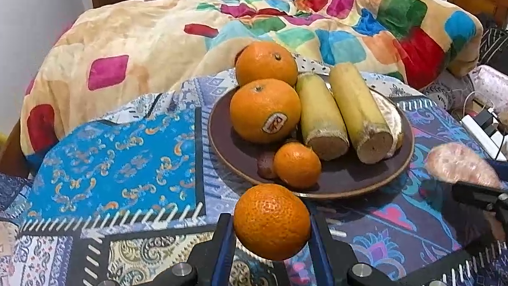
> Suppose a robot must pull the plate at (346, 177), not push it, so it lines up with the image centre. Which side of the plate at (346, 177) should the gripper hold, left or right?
left
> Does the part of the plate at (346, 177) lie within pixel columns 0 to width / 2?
no
